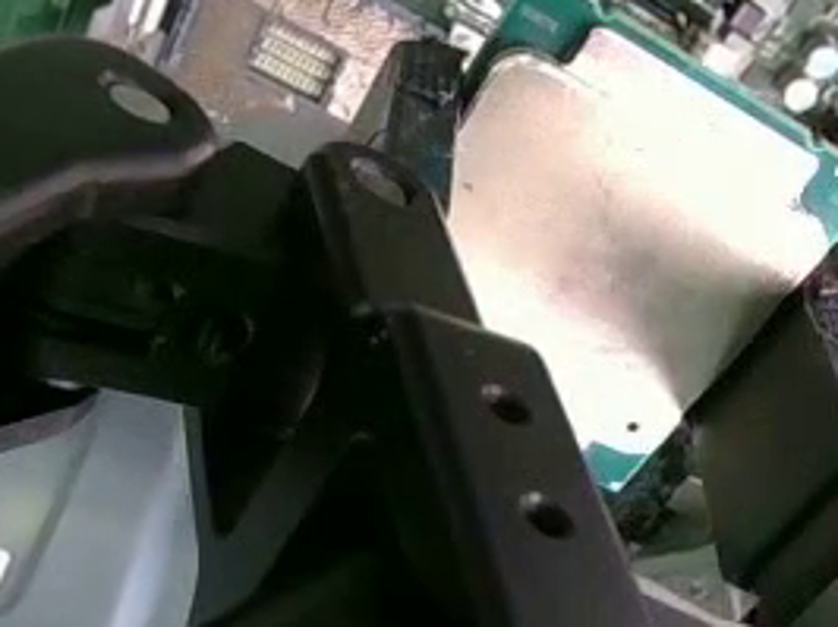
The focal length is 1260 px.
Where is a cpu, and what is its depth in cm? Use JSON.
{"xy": [653, 212], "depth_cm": 14.6}
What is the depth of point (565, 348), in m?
0.155
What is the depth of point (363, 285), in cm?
9.9
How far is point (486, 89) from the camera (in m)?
0.137
